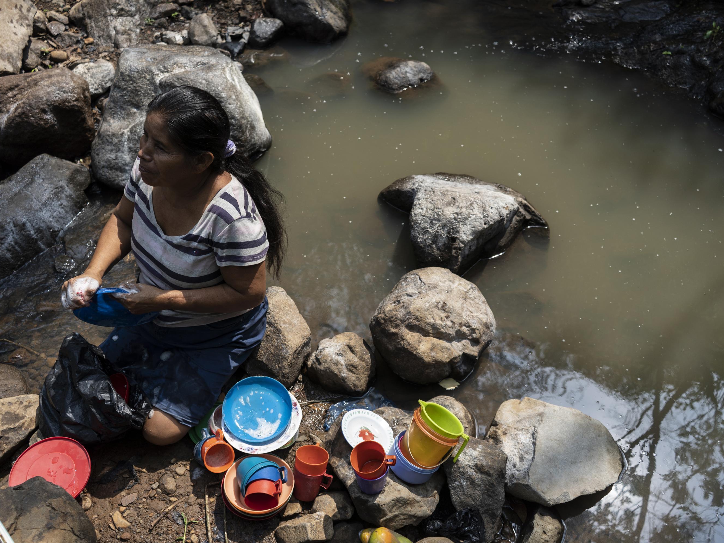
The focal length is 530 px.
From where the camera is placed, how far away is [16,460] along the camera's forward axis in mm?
2705

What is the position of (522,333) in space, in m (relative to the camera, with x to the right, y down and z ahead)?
(1.19, 0.46, 3.90)

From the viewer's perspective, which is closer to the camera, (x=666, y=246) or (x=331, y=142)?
(x=666, y=246)

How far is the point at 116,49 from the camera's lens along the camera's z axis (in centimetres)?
594

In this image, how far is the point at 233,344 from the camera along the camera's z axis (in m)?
3.00

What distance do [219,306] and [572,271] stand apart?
9.66ft

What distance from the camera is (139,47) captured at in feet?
17.3

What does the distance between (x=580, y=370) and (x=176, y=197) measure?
2909 millimetres

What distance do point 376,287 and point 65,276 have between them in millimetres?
2405

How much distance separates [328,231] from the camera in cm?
453

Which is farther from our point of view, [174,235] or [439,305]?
[439,305]

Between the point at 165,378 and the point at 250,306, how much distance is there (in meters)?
0.67

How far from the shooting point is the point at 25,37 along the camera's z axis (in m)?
5.54

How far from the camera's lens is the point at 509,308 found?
159 inches

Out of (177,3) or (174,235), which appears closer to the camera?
(174,235)

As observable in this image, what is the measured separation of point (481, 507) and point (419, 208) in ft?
7.41

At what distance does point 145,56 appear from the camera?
5.02 meters

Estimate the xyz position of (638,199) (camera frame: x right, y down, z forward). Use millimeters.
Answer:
(2505, -647, 4751)

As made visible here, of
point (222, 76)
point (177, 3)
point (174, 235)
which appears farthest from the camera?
point (177, 3)

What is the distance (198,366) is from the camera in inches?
114

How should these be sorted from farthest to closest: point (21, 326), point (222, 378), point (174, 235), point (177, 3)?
1. point (177, 3)
2. point (21, 326)
3. point (222, 378)
4. point (174, 235)

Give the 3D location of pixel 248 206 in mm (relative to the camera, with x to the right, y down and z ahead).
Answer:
(-532, -306, 2510)

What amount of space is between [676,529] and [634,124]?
3968 mm
